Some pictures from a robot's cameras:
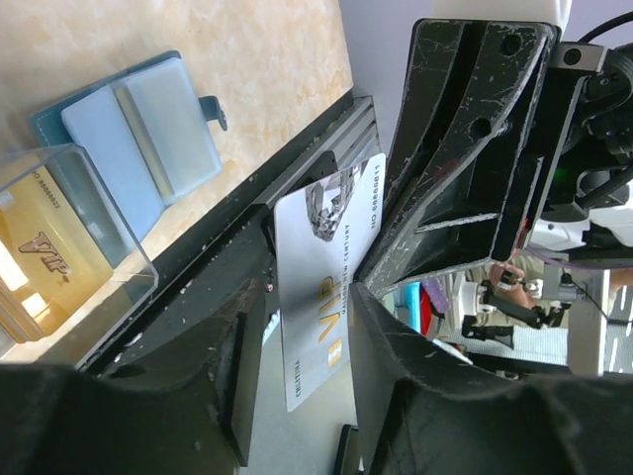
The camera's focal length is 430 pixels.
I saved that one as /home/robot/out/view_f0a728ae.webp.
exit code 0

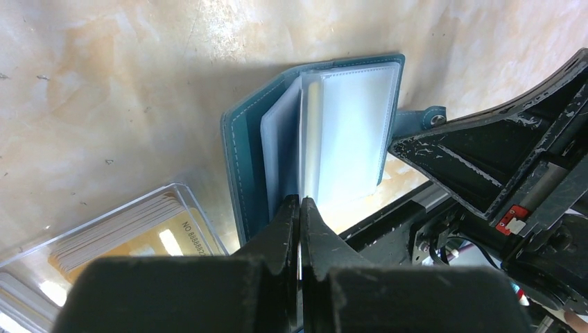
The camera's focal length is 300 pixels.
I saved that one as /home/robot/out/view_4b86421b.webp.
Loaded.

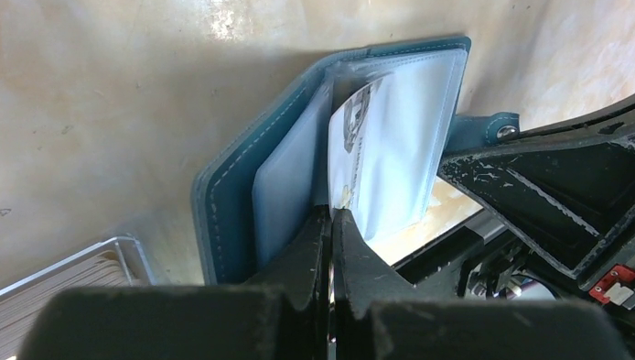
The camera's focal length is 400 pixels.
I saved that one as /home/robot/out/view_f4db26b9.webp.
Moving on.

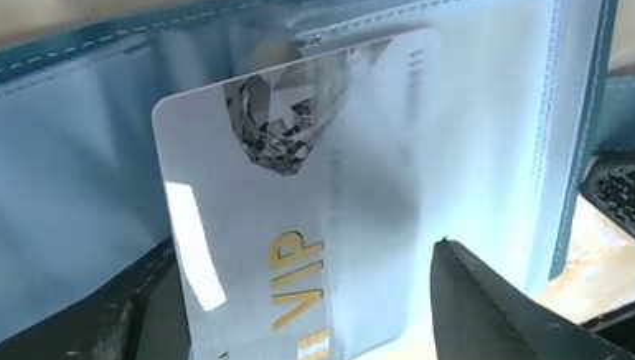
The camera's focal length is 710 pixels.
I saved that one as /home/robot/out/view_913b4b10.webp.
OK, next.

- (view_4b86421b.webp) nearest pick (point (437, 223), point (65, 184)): point (65, 184)
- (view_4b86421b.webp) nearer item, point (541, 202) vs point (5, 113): point (5, 113)
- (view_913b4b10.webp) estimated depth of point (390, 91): 5 in
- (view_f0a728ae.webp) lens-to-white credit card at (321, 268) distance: 6 in
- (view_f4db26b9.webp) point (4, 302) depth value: 5 in
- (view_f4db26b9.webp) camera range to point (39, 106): 4 in
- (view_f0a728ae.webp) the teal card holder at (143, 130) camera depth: 12 in
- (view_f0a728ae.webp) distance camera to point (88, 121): 10 in
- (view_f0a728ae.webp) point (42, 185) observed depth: 9 in
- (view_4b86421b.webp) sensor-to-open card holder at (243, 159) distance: 5 in
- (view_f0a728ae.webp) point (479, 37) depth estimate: 7 in
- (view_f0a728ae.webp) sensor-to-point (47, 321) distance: 9 in
